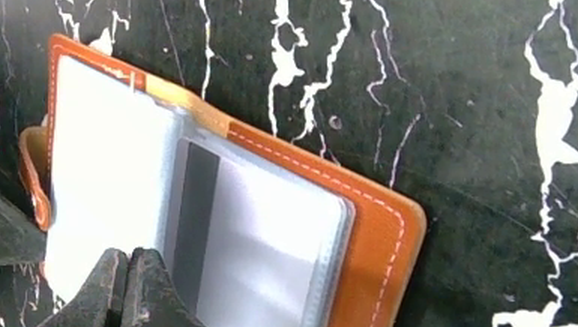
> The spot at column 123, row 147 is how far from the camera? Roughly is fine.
20 centimetres.
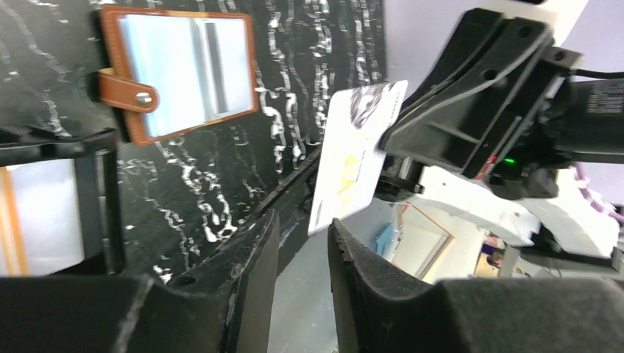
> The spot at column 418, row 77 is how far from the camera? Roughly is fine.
70 centimetres.
